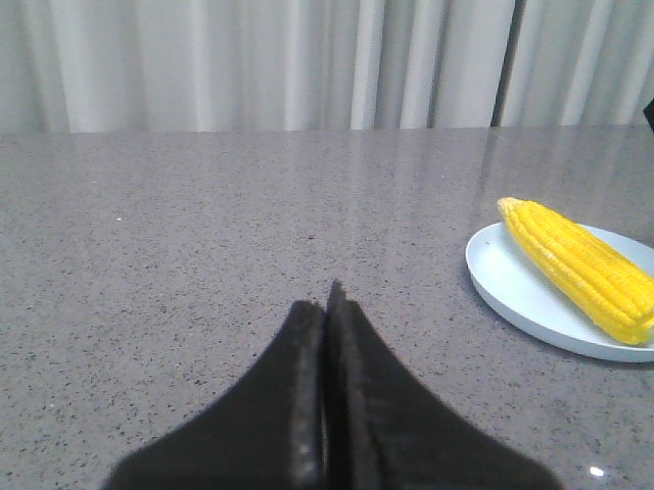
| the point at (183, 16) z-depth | 69 centimetres. |
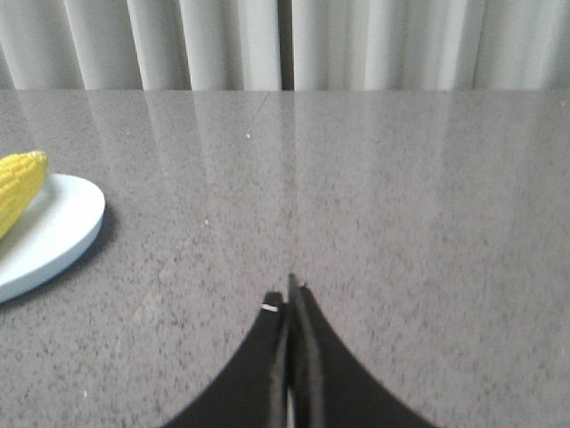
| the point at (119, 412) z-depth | 22 centimetres. |
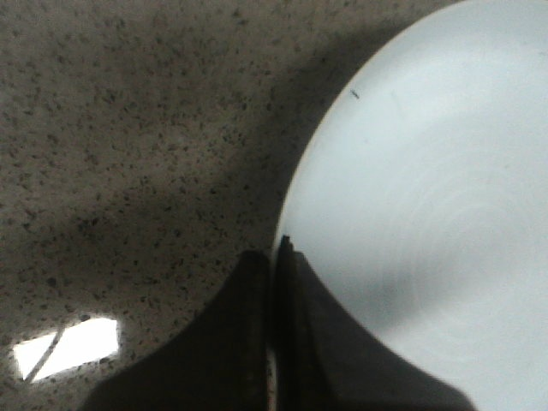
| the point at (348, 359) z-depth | 7 centimetres. |
